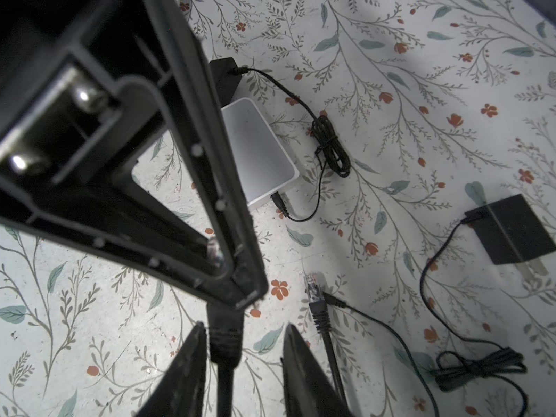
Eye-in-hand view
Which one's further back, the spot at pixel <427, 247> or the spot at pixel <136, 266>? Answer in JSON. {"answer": "spot at pixel <427, 247>"}
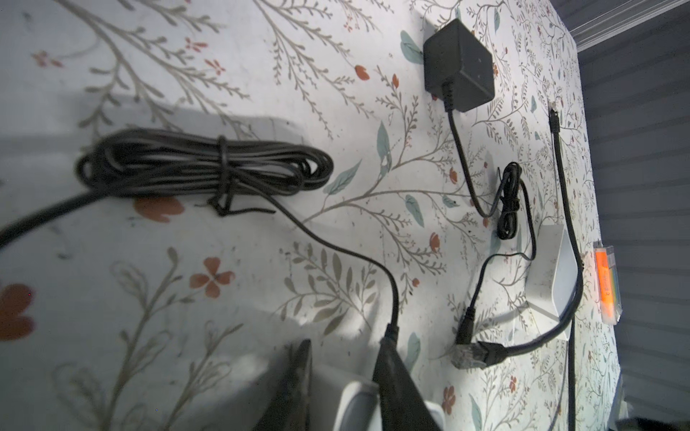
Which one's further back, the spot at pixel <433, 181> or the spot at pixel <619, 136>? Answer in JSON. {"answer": "spot at pixel <619, 136>"}
